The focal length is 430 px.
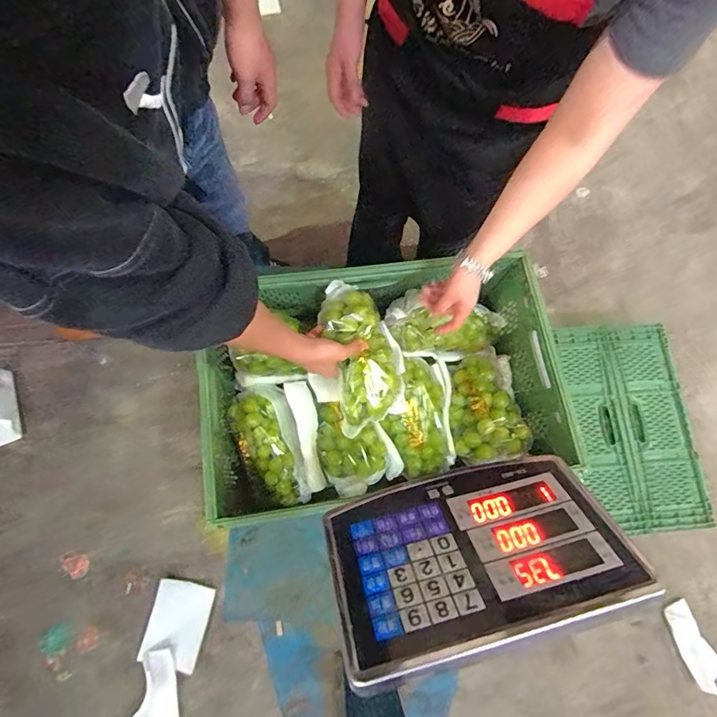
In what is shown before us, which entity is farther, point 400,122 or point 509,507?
point 400,122

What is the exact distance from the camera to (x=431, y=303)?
0.761 m

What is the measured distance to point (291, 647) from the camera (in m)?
1.003

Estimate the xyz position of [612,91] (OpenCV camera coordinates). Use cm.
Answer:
(28.7, -30.1, 48.9)

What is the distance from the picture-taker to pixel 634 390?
134.1 cm

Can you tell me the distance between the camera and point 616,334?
1407mm

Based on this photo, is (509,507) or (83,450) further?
(83,450)

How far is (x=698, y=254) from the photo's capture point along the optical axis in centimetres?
167.6

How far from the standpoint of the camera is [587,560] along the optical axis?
34.7cm

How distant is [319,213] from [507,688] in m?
1.551

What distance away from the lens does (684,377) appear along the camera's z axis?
61.43 inches

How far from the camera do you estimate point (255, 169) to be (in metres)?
1.557

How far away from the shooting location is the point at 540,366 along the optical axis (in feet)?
2.652

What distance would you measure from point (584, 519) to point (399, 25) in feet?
2.297

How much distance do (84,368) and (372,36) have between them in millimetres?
1333

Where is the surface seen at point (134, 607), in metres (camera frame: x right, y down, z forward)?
(-0.764, 0.848, 1.476)

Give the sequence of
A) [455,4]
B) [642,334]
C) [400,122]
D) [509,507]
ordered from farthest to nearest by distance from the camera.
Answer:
[642,334], [400,122], [455,4], [509,507]

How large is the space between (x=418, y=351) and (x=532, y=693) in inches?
36.38

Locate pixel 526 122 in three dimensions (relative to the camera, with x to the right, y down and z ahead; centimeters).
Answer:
(25.7, -36.1, 66.3)

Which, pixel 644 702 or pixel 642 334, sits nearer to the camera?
pixel 644 702

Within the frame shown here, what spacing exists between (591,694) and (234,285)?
1.362 m

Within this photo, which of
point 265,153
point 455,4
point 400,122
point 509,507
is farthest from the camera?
point 265,153

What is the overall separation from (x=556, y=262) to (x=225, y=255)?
1534 millimetres
